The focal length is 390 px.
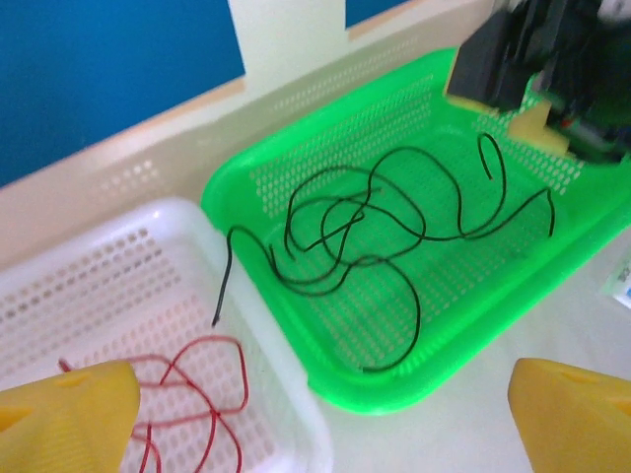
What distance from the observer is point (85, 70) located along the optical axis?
0.301m

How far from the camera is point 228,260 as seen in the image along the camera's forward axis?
1.000 feet

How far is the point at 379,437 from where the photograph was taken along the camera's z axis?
32.8cm

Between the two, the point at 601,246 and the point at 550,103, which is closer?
the point at 550,103

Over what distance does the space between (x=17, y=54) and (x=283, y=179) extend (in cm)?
23.4

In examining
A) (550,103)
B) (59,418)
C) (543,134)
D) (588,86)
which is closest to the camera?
(59,418)

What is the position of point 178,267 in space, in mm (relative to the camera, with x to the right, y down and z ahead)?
(-134, 31, 378)

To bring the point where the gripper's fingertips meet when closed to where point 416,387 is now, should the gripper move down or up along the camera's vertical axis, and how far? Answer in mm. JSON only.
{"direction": "down", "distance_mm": 66}

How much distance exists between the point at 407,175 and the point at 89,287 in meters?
0.354

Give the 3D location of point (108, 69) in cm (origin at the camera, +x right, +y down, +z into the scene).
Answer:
(-16.7, -13.5, 31.0)

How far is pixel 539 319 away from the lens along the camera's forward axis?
0.371m

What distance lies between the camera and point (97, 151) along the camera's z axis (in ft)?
1.162

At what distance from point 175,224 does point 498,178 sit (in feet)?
1.184

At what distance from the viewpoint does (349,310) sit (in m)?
0.382

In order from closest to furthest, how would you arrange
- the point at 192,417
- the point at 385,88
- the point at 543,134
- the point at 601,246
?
the point at 543,134, the point at 601,246, the point at 192,417, the point at 385,88

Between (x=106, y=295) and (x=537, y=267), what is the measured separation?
381 mm

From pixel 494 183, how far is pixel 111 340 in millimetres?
445

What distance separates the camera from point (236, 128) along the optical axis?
1.408 feet

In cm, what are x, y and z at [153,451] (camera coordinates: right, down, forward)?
(-13.7, 18.2, 32.4)

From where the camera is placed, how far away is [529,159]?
437 mm

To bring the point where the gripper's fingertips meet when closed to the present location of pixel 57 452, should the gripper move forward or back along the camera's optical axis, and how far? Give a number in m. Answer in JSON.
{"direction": "back", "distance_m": 0.025}

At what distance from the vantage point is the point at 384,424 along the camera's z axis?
1.090ft

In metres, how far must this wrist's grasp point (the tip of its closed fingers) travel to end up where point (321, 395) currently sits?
0.179

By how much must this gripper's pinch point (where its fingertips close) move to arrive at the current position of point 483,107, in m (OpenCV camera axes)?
(0.103, -0.114, 0.146)

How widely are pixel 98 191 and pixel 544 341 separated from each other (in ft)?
1.493

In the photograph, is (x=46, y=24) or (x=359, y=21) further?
(x=359, y=21)

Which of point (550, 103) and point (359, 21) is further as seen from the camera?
point (359, 21)
